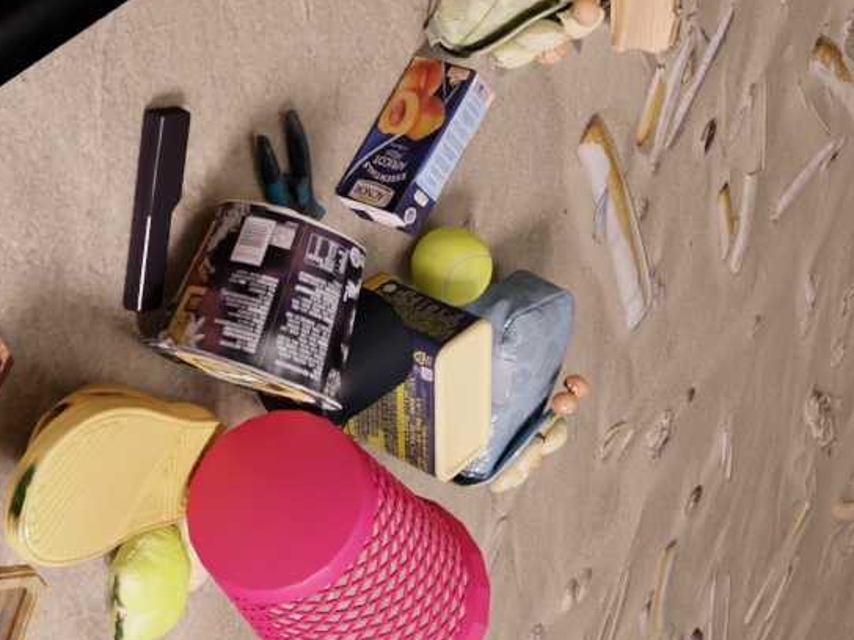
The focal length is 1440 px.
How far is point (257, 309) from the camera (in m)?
0.902
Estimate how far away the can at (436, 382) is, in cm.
114.0
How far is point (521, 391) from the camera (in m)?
1.201
